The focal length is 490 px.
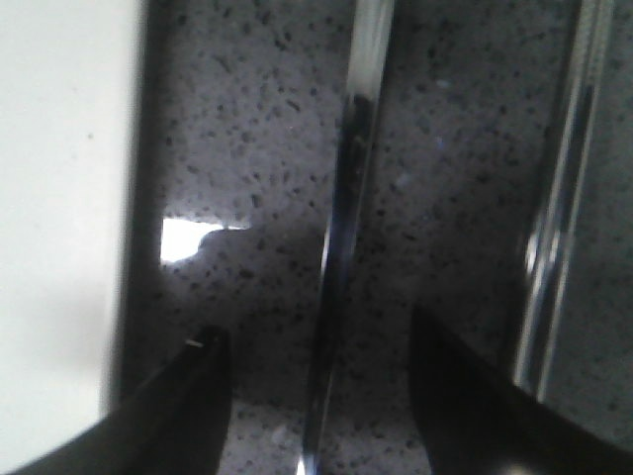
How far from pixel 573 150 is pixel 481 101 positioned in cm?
2.6

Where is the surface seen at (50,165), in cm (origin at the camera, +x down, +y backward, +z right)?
(-1.4, -11.7, -6.2)

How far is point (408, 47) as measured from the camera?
0.377ft

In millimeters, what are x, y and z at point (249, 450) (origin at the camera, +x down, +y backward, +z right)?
(61, -132, -17)

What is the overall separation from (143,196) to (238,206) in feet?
0.08

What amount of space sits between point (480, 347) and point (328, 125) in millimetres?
70

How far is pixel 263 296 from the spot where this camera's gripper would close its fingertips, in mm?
23

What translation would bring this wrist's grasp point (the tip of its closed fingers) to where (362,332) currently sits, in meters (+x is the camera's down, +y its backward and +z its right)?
(-0.004, -0.010, 0.010)

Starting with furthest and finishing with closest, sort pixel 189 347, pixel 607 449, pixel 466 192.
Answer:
pixel 466 192
pixel 189 347
pixel 607 449

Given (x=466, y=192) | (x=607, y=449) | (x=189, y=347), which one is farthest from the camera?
(x=466, y=192)

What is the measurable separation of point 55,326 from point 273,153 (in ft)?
0.23

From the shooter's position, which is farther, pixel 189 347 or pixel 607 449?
pixel 189 347

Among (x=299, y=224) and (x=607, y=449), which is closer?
(x=607, y=449)

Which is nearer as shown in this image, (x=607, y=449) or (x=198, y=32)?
(x=607, y=449)

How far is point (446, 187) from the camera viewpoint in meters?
0.12

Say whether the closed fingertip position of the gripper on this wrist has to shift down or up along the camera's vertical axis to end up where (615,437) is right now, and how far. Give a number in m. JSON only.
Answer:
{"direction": "down", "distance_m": 0.026}

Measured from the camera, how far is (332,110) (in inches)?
4.61

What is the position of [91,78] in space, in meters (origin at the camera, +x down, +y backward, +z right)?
(-0.034, -0.113, -0.051)

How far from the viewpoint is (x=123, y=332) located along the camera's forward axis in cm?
12.4

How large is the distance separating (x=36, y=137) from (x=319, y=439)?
0.10 m

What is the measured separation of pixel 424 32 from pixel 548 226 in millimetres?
56

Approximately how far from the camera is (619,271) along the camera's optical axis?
0.12 metres

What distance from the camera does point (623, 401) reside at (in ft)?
0.43

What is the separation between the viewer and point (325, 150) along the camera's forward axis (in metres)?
0.12

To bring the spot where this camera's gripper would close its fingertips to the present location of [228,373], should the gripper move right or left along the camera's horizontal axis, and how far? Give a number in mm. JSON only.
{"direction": "left", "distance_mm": 22}

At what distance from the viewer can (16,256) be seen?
0.12 meters

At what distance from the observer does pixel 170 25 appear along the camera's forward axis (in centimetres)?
11.3
